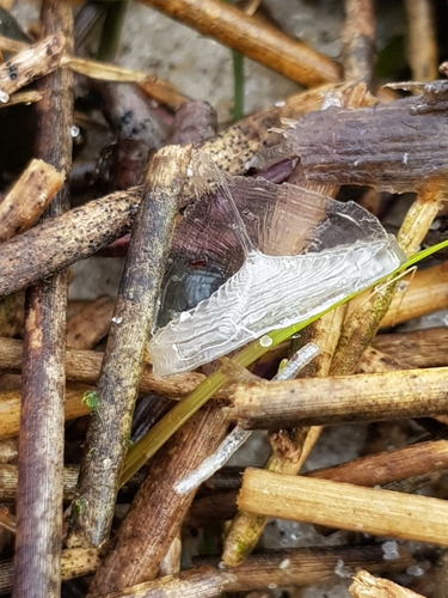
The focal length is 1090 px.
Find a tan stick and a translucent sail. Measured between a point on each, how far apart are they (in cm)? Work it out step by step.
Tan stick: pixel (127, 347), depth ≈ 19.0 cm
Translucent sail: pixel (270, 268), depth ≈ 19.9 cm
Gap in the image plane ≈ 2.9 cm
Depth gap = 19.9 − 19.0 = 0.9 cm
Total distance = √(gap in the image plane² + depth gap²) = √(2.9² + 0.9²) = 3.0 cm
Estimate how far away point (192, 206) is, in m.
0.203
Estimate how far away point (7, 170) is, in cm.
23.0
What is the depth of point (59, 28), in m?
0.223
